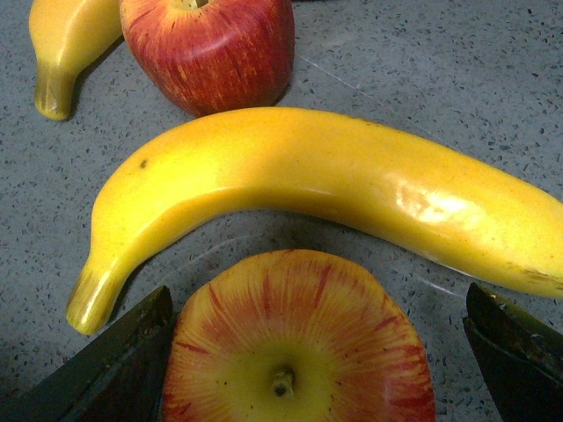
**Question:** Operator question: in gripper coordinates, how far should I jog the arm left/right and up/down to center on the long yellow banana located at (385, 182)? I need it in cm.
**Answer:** 2.6 centimeters to the right, then 2.0 centimeters up

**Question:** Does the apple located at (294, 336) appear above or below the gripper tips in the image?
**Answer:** below

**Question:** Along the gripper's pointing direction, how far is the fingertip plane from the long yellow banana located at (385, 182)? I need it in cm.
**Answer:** 3.0 centimeters

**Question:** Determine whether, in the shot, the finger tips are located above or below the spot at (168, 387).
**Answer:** above

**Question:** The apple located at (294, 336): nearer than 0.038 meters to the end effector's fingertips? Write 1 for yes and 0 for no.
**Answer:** 1

